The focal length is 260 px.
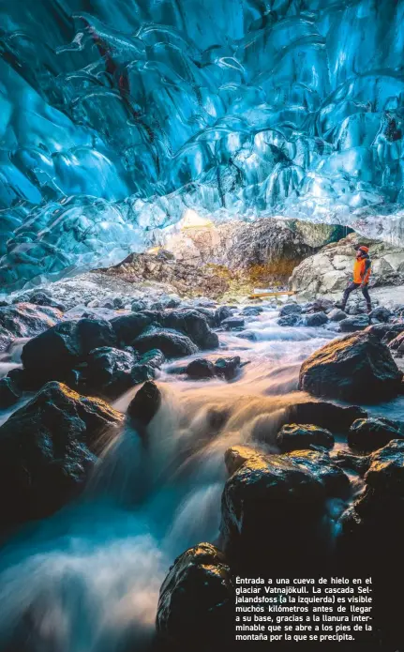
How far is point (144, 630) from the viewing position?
5.15ft

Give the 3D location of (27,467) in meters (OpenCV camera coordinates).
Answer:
(-1.56, 1.26, 2.35)

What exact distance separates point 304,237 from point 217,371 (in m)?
20.4

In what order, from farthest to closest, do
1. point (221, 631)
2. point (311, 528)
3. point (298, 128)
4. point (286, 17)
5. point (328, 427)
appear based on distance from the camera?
point (298, 128) → point (286, 17) → point (328, 427) → point (311, 528) → point (221, 631)

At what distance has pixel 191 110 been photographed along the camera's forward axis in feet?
20.1

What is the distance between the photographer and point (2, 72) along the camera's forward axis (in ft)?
15.4

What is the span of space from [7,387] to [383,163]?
1008 cm

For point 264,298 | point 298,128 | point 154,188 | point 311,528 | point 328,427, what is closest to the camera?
point 311,528

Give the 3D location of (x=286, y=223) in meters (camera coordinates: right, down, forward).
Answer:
(6.98, -8.45, 21.80)

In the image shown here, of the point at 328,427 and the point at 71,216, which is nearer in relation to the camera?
the point at 328,427

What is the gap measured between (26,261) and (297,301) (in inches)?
558

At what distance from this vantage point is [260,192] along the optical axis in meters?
8.87

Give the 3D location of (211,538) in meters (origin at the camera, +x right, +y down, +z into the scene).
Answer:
(0.07, 1.63, 2.02)

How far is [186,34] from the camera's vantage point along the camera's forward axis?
4500mm

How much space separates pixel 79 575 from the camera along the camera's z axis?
1927 millimetres

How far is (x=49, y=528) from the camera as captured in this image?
7.52 feet

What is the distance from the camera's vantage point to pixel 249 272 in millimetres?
25344

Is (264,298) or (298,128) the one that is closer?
(298,128)

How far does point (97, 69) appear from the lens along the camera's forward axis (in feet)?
15.9

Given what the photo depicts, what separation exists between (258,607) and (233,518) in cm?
40

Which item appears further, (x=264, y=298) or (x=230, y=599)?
(x=264, y=298)

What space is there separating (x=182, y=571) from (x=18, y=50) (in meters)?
7.29

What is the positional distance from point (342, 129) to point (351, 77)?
4.52 ft
